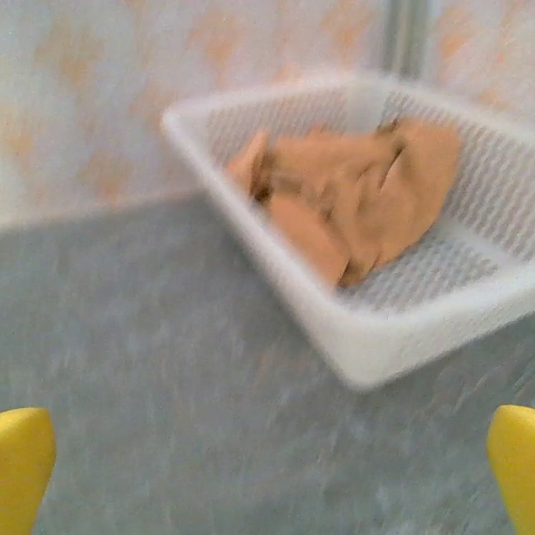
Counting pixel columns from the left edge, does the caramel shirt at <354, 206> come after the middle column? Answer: yes
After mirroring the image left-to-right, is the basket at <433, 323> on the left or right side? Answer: left
